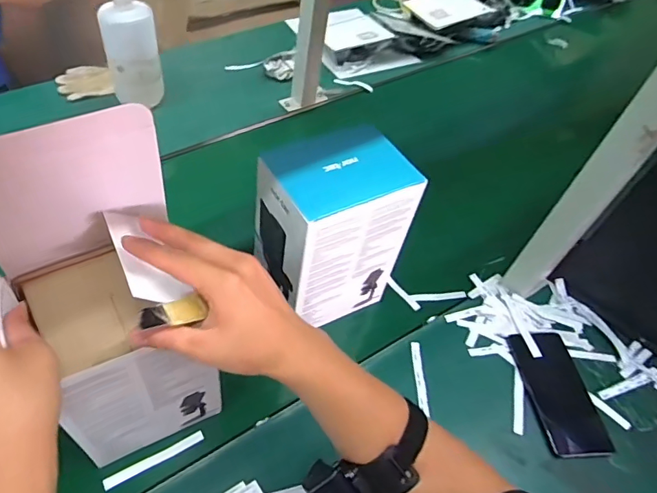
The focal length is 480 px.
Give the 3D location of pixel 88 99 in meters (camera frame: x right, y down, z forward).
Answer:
(-0.494, -0.303, 0.940)

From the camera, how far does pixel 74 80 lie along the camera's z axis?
0.982 meters

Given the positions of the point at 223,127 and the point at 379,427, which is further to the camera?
the point at 223,127

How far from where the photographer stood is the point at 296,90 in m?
0.987

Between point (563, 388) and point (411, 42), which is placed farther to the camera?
point (411, 42)

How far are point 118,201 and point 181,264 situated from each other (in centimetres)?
10.4

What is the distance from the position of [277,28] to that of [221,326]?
3.453 feet

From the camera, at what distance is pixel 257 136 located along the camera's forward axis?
3.481ft

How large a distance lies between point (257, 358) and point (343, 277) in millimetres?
247

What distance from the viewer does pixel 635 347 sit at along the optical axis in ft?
2.399

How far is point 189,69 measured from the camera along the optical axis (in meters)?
1.015

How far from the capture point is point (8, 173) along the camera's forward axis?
1.060 feet

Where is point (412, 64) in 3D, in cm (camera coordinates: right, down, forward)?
(18.8, -42.1, 116.8)

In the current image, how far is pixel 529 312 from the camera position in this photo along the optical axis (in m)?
0.734

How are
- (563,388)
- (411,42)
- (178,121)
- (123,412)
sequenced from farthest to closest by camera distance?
(411,42)
(178,121)
(563,388)
(123,412)

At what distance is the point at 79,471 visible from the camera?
48.6cm

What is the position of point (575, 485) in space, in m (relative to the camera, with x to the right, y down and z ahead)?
(0.280, 0.276, 0.586)

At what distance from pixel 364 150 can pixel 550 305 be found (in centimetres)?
39.0

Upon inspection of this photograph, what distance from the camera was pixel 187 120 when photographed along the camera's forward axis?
100.8 cm

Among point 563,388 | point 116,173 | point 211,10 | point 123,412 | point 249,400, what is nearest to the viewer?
point 116,173

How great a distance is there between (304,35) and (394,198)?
1.683 ft

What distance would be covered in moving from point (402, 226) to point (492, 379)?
249 millimetres

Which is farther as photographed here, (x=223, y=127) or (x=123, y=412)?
(x=223, y=127)
